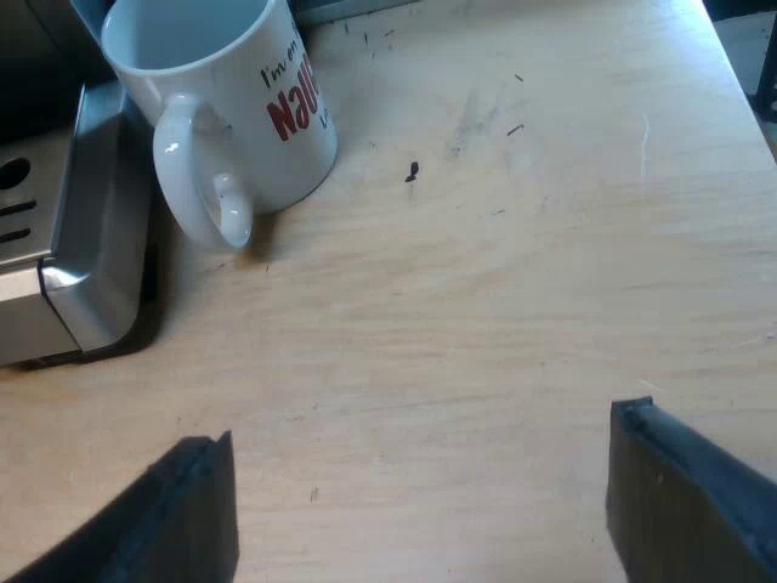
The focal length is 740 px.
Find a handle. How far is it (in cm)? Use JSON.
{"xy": [220, 225], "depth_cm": 33.6}
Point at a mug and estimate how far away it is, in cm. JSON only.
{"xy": [216, 73], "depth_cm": 30.4}
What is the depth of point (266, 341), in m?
0.34
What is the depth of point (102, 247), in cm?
32.3
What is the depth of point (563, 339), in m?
0.31
